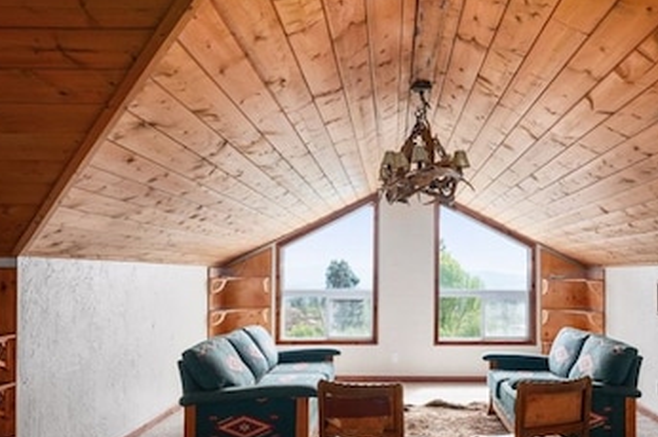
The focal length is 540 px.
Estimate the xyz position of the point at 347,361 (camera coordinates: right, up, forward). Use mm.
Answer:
(253, -1841, 6777)

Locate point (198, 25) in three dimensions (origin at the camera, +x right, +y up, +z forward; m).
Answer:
(-0.42, 0.64, 1.99)

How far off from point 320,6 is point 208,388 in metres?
2.58

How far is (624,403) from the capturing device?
11.7 feet

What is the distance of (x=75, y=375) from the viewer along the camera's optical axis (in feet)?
12.3

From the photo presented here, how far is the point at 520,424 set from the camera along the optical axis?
230 cm

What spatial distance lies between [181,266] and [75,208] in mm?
2914

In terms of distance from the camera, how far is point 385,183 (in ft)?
10.2

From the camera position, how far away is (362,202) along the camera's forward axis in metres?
6.94

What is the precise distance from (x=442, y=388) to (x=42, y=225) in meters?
4.63

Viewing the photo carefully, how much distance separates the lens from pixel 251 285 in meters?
6.91

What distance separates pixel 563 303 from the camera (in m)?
6.58

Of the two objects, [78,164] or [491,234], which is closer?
[78,164]

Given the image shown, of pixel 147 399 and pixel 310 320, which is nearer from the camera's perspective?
pixel 147 399

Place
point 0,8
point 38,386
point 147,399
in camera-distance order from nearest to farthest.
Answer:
1. point 0,8
2. point 38,386
3. point 147,399

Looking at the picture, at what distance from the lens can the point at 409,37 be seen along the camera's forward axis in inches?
102

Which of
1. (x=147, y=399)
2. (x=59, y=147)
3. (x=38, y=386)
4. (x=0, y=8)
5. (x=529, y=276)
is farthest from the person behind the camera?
(x=529, y=276)

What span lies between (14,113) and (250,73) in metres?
0.91

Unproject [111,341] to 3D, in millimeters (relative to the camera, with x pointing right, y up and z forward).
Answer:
(-1607, -940, 4241)

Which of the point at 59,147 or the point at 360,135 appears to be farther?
the point at 360,135

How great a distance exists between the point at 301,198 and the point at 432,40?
2.71 meters

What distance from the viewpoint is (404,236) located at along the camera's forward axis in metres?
6.86

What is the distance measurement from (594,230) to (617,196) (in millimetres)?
1327
